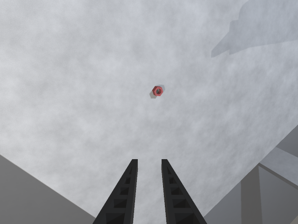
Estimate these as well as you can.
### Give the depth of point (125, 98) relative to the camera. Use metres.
Somewhere near 0.382 m.

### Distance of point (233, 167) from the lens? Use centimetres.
63.1 cm, roughly.

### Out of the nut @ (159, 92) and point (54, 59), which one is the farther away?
Probably the nut @ (159, 92).

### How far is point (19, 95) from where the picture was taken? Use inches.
11.9 in from the camera.

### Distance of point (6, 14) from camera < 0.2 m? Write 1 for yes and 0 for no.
0

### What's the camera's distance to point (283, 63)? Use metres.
0.564 m.

